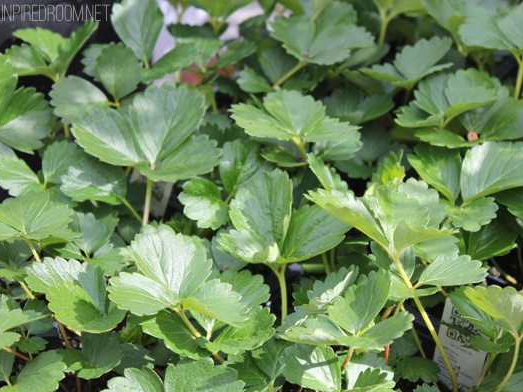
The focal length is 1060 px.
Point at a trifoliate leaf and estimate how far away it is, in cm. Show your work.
Location: (448, 98)
Opposite edges: (395, 120), (497, 80)
Span in pixels = sqrt((497 - 395)^2 + (120 - 80)^2) = 110 px
True span: about 7.5 cm
Distance from the camera = focal length * true span / span in pixels = 1060 * 7.5 / 110 = 72.3 cm
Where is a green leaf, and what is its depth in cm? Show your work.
Location: (290, 119)
Opposite edges: (231, 111), (356, 128)
Span in pixels = sqrt((356 - 231)^2 + (128 - 111)^2) = 126 px
True span: about 8.3 cm
Distance from the camera = focal length * true span / span in pixels = 1060 * 8.3 / 126 = 69.8 cm
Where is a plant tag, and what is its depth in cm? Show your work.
Location: (459, 349)
Opposite edges: (448, 299), (467, 389)
Span in pixels = sqrt((467 - 448)^2 + (389 - 299)^2) = 92 px
True span: about 5.7 cm
Distance from the camera = focal length * true span / span in pixels = 1060 * 5.7 / 92 = 65.7 cm
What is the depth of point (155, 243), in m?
0.594
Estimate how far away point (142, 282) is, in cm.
57.6
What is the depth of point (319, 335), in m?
0.546
